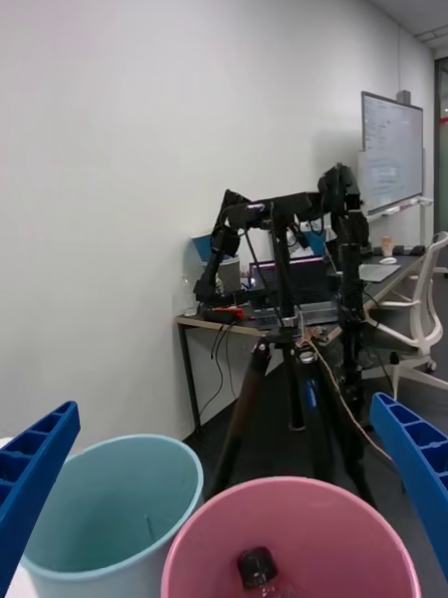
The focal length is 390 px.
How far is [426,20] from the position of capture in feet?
14.080

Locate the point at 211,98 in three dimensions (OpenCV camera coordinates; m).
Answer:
(-0.066, -1.059, 2.046)

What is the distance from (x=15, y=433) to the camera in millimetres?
1384

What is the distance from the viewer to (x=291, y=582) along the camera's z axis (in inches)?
13.18

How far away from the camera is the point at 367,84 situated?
3618mm

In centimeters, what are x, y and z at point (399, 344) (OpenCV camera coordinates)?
(91.9, 23.7, 204.1)

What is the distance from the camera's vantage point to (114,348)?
1691 mm

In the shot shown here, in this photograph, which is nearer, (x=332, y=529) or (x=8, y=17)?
(x=332, y=529)

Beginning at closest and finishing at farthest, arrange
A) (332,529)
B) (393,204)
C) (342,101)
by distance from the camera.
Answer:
(332,529), (342,101), (393,204)

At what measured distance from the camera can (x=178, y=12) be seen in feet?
6.028

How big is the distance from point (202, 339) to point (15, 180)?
116.4 cm

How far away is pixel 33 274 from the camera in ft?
4.600

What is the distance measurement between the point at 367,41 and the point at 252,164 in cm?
229.7

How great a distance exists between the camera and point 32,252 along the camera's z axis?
139.4 cm

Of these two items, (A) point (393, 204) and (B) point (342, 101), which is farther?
(A) point (393, 204)

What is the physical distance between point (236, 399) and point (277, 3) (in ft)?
8.175

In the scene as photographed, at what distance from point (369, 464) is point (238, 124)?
6.247ft
